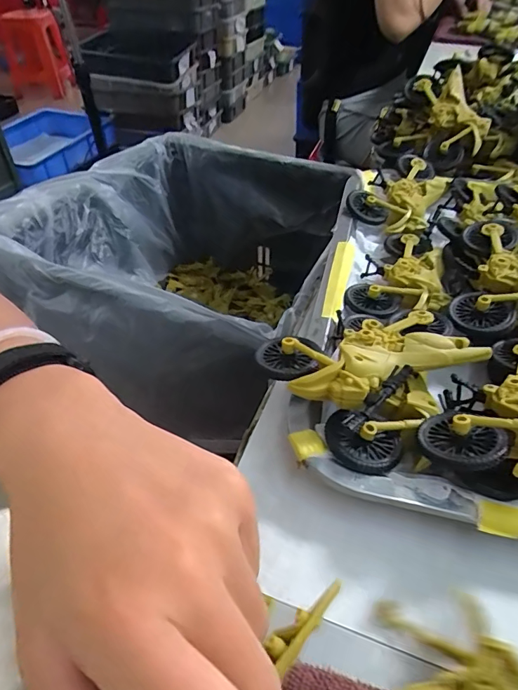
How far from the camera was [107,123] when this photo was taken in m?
2.205

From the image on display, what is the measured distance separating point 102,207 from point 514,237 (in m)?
0.585

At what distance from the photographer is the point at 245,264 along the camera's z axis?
971mm

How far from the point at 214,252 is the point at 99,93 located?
5.448ft

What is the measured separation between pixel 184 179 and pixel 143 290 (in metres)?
0.444

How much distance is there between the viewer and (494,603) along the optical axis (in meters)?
0.192

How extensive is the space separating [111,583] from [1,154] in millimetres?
1140

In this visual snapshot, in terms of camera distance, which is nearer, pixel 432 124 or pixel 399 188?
pixel 399 188

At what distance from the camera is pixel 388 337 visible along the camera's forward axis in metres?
0.252

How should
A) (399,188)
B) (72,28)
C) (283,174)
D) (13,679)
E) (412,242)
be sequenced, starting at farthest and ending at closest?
(72,28) → (283,174) → (399,188) → (412,242) → (13,679)

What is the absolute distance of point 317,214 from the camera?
77.7 cm

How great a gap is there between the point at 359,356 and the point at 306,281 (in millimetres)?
308

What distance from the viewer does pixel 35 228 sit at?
0.630 m

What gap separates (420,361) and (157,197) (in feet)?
2.363

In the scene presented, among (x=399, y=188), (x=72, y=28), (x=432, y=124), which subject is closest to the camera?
(x=399, y=188)

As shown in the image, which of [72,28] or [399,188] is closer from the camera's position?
[399,188]

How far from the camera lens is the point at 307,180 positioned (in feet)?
2.473

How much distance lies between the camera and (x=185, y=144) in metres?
0.824

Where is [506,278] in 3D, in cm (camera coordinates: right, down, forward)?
(15.5, -4.2, 28.3)

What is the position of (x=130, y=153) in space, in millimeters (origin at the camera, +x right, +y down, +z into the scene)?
(-223, -333, 780)

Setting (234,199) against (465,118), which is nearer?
(465,118)

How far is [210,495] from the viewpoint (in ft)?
0.470

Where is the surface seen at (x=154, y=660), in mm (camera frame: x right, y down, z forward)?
(-24, 73, 104)
